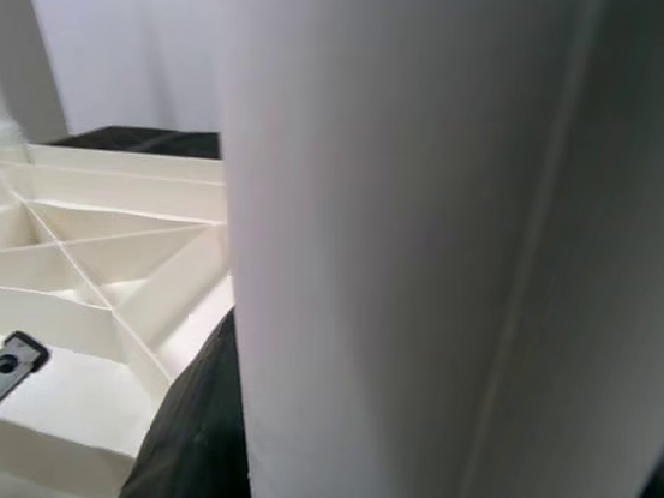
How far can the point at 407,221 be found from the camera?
0.137 ft

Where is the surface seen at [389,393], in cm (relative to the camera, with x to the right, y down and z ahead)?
(0.6, 1.5, 4.9)

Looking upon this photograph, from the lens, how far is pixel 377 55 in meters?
0.04

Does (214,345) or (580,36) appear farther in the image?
(214,345)

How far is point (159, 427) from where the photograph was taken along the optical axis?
61 mm

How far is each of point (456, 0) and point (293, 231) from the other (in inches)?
0.97

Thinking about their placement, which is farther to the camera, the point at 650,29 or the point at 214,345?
the point at 214,345

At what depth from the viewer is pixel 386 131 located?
0.04 m

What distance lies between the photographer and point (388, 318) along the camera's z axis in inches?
1.82

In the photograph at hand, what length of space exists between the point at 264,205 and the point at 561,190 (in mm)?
28

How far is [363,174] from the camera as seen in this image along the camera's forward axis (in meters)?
0.04

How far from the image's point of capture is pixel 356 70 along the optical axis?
0.04 meters

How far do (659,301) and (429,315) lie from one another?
0.072 ft

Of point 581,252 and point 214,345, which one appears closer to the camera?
point 581,252

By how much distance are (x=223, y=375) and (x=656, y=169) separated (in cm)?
5.3

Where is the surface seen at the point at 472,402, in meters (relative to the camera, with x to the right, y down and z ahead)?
(0.014, 0.016, 0.049)

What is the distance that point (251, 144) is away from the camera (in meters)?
0.05

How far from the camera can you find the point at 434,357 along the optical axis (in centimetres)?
4.7

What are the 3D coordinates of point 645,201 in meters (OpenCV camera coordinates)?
(0.026, -0.004, 0.040)
